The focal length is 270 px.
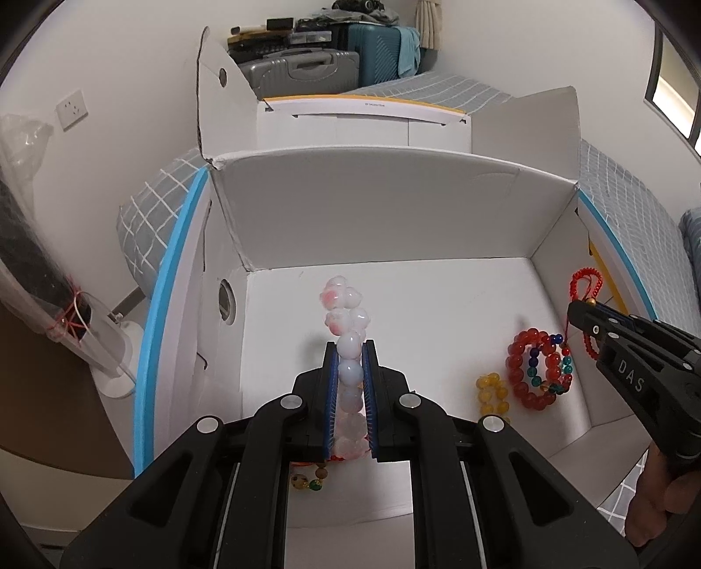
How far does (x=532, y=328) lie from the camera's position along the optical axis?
212mm

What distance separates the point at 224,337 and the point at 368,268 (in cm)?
14.4

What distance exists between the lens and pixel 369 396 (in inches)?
3.10

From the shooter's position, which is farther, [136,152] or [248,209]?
[136,152]

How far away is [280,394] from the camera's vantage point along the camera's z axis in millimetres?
183

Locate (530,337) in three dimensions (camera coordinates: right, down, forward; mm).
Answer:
(167, 46, 205)

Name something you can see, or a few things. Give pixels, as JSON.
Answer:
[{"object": "pink-white bead bracelet", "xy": [345, 315]}, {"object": "red bead bracelet", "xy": [532, 367]}]

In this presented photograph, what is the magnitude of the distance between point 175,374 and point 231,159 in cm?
13.1

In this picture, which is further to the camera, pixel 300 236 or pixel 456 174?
pixel 300 236

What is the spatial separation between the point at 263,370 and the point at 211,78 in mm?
234

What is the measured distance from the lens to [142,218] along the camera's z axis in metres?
0.292

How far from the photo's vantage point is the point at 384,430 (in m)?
0.065

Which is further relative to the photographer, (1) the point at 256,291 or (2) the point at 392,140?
(2) the point at 392,140

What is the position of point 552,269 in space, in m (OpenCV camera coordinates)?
(0.231, -0.021, 0.242)

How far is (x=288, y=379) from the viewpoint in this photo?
0.191 metres

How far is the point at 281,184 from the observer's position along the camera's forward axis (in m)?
0.171

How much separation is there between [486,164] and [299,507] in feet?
0.933

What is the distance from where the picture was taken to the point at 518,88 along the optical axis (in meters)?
0.744
